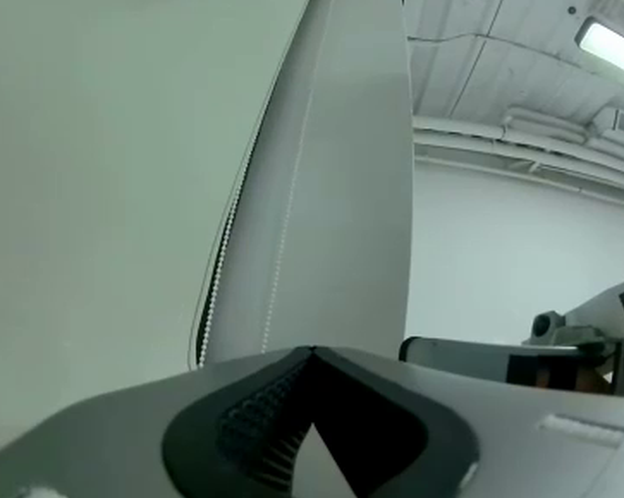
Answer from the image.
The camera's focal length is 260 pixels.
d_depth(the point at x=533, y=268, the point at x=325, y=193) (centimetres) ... 149
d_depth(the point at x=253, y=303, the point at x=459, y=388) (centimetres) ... 24
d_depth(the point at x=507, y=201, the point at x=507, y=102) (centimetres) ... 37
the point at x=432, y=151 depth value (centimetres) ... 201
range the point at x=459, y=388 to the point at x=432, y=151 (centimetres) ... 236
